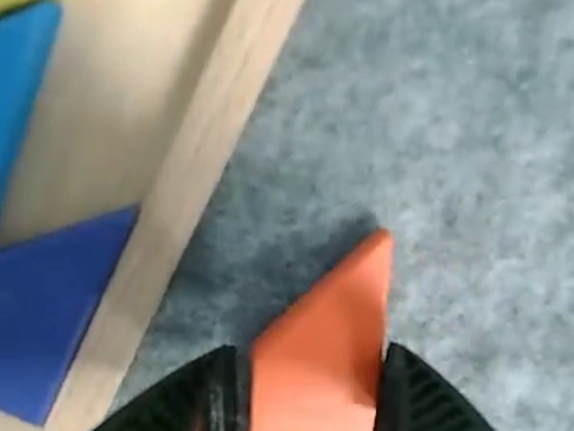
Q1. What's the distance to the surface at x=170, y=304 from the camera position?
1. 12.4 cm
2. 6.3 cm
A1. 1. 12.4 cm

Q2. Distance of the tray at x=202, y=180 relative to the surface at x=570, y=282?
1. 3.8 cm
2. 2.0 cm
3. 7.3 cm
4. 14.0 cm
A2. 3. 7.3 cm

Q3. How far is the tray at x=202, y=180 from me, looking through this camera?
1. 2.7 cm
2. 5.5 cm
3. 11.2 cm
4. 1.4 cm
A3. 3. 11.2 cm

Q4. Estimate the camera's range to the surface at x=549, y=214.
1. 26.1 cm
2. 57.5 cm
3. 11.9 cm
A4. 3. 11.9 cm

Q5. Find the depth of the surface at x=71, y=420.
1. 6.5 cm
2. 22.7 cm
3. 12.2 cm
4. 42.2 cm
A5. 3. 12.2 cm

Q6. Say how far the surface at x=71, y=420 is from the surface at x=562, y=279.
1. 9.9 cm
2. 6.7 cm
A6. 1. 9.9 cm

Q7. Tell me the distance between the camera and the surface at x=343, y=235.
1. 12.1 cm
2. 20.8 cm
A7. 1. 12.1 cm

